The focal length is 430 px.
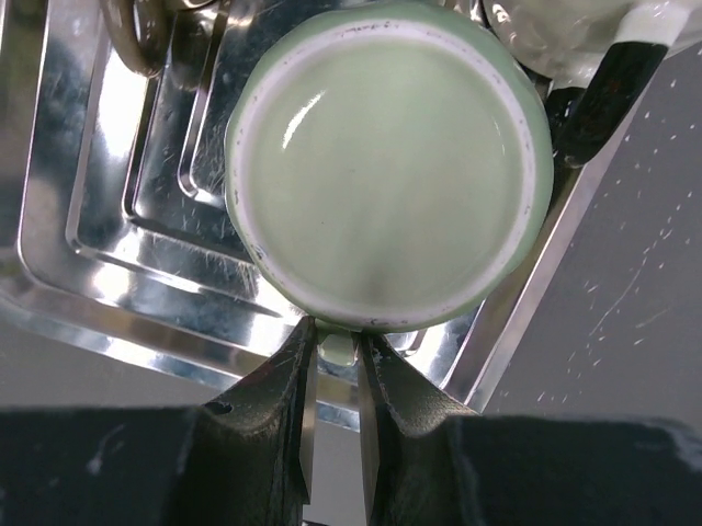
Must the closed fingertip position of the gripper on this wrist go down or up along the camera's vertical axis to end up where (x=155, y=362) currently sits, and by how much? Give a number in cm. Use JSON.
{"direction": "down", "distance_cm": 2.6}

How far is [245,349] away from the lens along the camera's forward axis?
21.6 cm

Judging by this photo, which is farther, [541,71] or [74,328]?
[74,328]

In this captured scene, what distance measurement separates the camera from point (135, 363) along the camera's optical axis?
20.8 cm

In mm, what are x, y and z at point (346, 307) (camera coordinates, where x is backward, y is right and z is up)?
(-109, -1, -10)

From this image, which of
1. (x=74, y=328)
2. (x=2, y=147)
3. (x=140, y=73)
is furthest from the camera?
(x=74, y=328)

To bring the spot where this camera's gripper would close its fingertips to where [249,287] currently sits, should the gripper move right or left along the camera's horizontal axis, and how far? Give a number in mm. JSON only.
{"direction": "left", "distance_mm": 45}

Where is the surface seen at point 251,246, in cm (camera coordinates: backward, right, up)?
(-10.8, -2.5, 0.5)

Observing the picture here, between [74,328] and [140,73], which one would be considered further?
[74,328]

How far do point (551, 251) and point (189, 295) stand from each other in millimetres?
171

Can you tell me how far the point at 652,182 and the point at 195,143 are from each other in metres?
0.20

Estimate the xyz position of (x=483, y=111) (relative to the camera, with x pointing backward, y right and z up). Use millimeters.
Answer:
(-91, 28, 33)

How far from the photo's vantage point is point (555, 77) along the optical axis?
0.555ft

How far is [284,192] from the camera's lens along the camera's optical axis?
0.335 feet

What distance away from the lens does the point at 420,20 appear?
3.46 inches

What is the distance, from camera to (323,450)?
23.4 centimetres

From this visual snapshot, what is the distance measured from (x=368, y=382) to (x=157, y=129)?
0.504 ft

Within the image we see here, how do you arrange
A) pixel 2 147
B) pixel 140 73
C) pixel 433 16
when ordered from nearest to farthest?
pixel 433 16 < pixel 140 73 < pixel 2 147

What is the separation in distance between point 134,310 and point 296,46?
0.545 ft

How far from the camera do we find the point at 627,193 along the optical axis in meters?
0.19

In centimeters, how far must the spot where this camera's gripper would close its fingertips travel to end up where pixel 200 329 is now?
9.6

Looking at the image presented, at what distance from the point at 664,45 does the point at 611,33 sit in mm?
18

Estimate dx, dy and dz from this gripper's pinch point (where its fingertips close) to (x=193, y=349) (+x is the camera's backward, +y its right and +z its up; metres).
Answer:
(-0.062, -0.074, -0.020)

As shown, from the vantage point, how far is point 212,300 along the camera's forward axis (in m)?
0.21

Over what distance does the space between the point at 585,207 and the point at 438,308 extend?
122mm

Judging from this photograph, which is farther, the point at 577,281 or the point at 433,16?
the point at 577,281

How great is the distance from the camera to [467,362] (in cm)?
21.4
